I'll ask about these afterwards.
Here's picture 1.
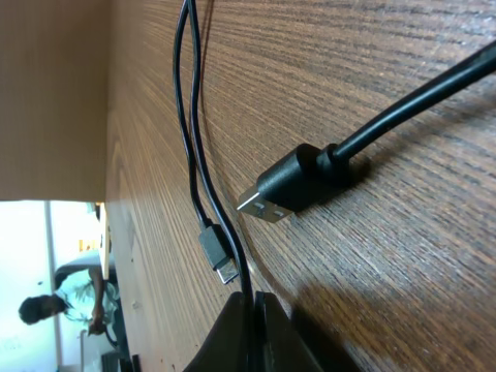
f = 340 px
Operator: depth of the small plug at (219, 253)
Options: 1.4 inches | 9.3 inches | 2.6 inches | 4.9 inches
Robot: 4.9 inches
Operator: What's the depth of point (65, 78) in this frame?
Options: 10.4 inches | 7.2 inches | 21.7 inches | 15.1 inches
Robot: 21.7 inches
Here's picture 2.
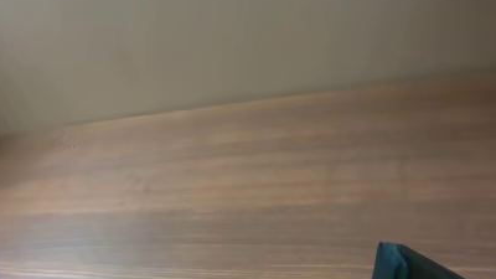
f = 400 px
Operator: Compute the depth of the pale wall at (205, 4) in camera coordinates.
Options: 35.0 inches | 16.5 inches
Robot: 35.0 inches
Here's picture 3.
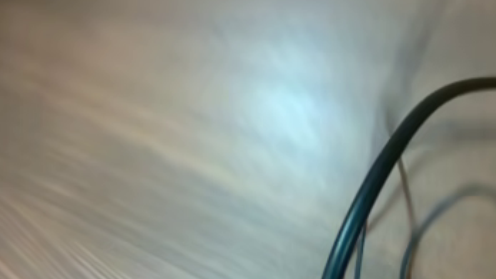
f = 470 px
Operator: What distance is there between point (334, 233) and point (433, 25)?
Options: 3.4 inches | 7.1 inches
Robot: 7.1 inches
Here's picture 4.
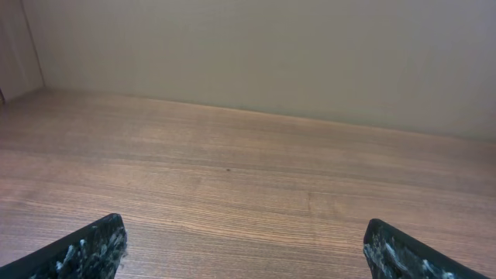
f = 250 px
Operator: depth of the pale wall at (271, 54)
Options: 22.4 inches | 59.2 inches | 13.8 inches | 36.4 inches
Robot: 22.4 inches
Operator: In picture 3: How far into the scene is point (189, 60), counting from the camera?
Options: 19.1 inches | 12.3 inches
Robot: 19.1 inches
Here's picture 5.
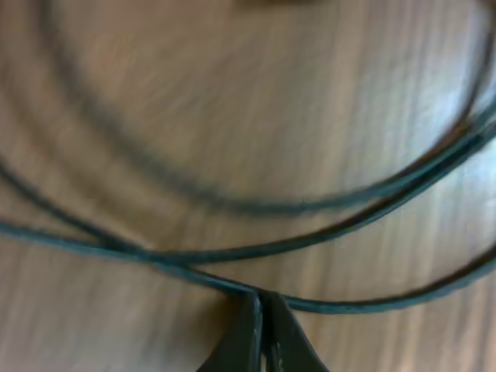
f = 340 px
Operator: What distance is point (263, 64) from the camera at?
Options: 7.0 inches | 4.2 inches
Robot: 4.2 inches
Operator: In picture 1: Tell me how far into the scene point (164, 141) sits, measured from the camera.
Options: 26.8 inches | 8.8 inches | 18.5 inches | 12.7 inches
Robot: 8.8 inches
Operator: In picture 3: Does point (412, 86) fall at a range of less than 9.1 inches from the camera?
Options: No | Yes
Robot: No
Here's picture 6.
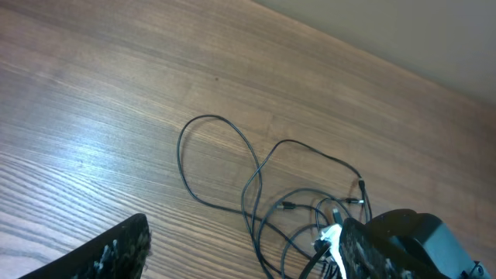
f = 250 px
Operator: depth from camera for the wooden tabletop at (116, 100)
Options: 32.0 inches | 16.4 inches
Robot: 16.4 inches
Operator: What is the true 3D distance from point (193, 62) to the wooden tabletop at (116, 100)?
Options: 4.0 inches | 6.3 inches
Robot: 6.3 inches
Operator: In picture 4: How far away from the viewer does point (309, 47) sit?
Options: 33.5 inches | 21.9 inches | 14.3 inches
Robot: 21.9 inches
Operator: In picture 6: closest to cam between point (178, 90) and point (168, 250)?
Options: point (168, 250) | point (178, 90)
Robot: point (168, 250)
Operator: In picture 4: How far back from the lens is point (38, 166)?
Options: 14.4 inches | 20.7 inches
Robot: 14.4 inches
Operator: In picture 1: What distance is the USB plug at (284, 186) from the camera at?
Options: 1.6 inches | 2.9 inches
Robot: 2.9 inches
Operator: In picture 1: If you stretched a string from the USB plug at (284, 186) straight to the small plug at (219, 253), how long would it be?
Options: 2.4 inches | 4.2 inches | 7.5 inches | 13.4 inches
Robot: 2.4 inches
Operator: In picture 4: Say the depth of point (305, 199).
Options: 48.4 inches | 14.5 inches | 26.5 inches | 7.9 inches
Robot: 14.5 inches
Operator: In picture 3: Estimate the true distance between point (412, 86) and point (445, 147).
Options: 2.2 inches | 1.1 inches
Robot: 2.2 inches
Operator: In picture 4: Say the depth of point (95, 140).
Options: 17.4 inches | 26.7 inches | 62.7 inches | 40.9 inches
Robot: 17.4 inches
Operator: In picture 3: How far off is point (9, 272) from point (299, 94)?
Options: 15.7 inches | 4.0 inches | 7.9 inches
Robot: 15.7 inches
